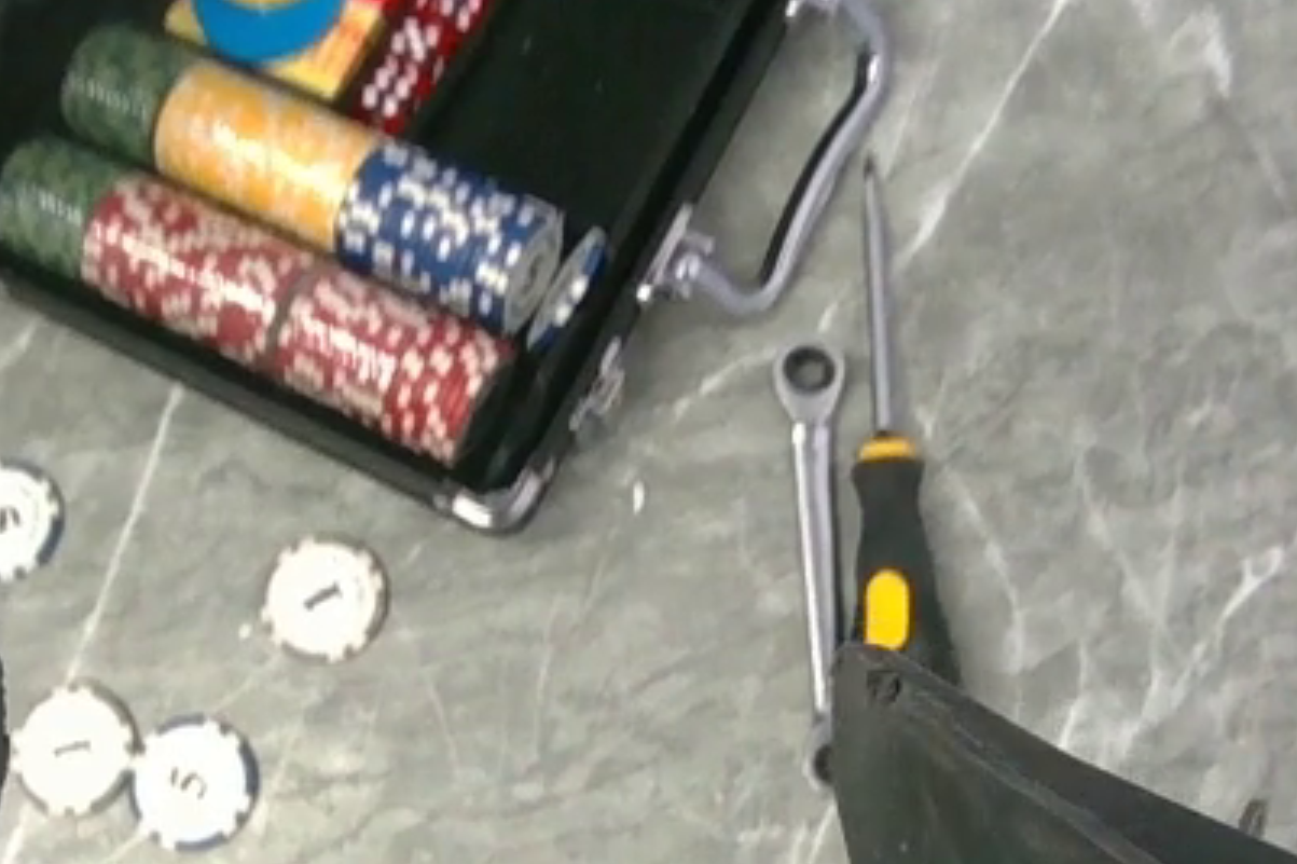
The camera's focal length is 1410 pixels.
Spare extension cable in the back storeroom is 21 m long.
Is the breadth of the chips at (192, 781) smaller than 1.6cm? Write 1 for yes and 0 for no. Answer: 0
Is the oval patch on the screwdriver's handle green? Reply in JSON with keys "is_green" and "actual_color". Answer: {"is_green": false, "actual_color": "yellow"}
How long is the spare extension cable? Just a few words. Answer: 21 m
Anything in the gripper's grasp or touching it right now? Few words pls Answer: Nothing clearly held; overlaps tool ends
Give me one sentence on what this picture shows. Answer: An open black case of colored poker chips sits on a gray marbled surface with a few loose chips, a wrench and a screwdriver nearby, and a dark gripper part at the lower right.
